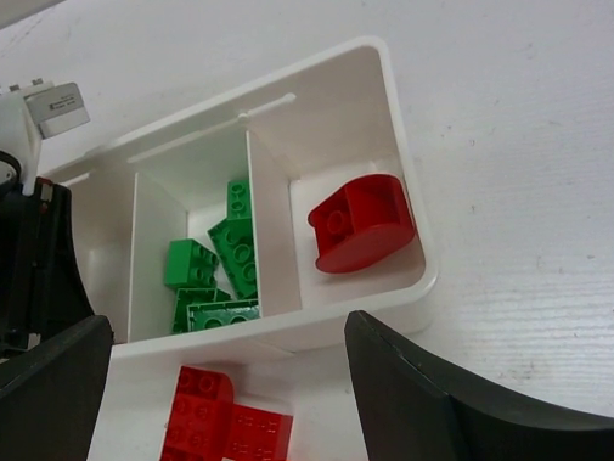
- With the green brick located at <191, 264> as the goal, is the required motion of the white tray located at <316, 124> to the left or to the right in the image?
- left
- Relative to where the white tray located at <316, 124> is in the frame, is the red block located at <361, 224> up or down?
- down
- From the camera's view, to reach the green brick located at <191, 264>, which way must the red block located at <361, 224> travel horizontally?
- left
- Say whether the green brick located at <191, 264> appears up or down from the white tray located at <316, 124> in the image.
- down
